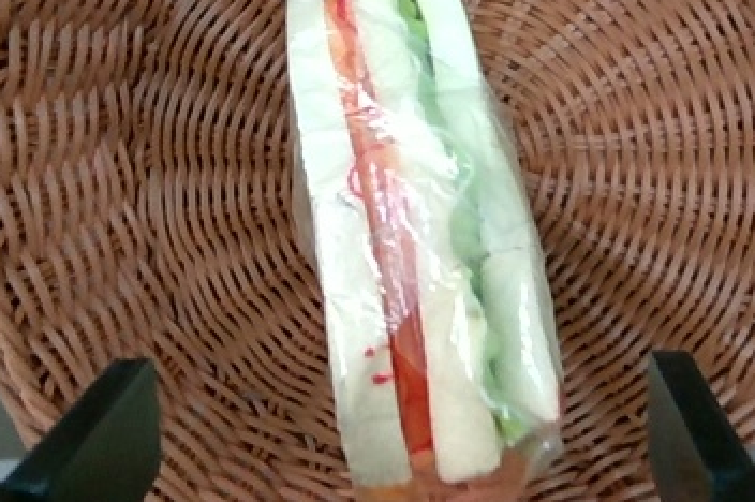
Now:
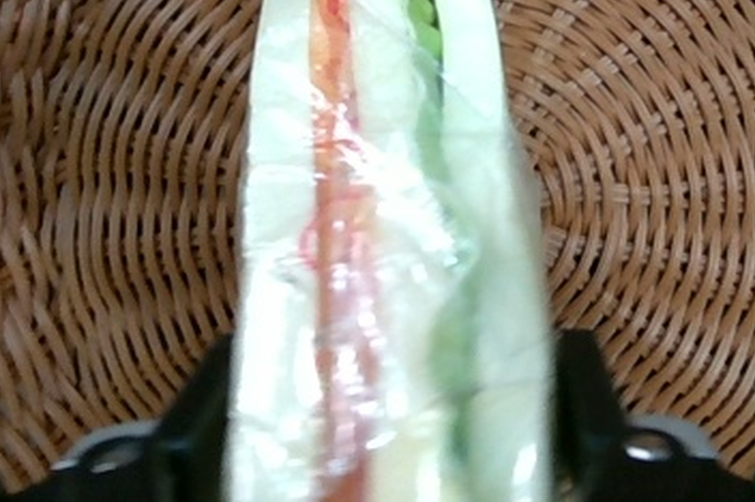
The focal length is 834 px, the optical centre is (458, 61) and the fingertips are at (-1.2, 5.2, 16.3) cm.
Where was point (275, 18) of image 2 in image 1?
[298, 27]
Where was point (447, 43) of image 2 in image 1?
[430, 30]
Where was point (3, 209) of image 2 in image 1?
[108, 189]
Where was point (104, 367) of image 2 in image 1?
[194, 305]
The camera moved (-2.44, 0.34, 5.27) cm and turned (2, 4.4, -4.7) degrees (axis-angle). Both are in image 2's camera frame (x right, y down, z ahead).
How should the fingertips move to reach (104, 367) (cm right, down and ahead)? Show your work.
Match in image 1: (194, 305)
Lens distortion: small
With the camera's turn undone = (194, 305) rotated by (-2, -4.4, 4.7) degrees = (97, 318)
Parallax in y = 318 - 367 = -49 px
Pixels from centre = 318 - 61 = 257 px
Depth = (focal length · move down - pixels from centre · move ahead) / parallax = (834 · 0.34 - 257 · 5.27) / (-49) = (283.56 - 1354.39) / (-49) = -1070.83 / (-49) = 21.9 cm
Right of the camera ≈ -9.4 cm
Down from the camera ≈ 8.1 cm
Offset = (right, down, depth) - fingertips = (-9.4, 8.1, 21.9) - (-1.2, 5.2, 16.3) = (-8.2, 2.9, 5.6) cm
Would the fingertips close on that exact spot? no
